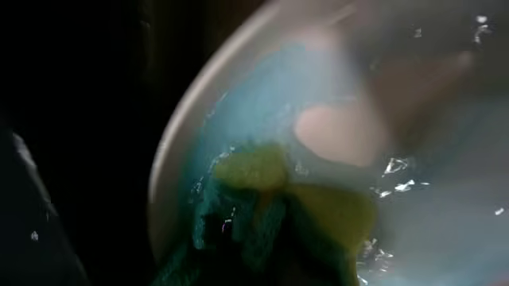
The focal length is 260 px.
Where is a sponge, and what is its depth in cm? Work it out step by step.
Location: (266, 171)
Edge pixels: (213, 176), (285, 164)
Apparent size = √((285 − 213)² + (176 − 164)²) = 73 px
Physical size ≈ 2.8 cm
Depth = focal length × physical size ÷ apparent size = 260 × 2.8 ÷ 73 = 10.0 cm
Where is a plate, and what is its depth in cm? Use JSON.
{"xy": [429, 207], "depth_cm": 11.1}
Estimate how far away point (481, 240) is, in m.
0.118
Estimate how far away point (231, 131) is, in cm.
9.3
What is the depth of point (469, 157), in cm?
9.8
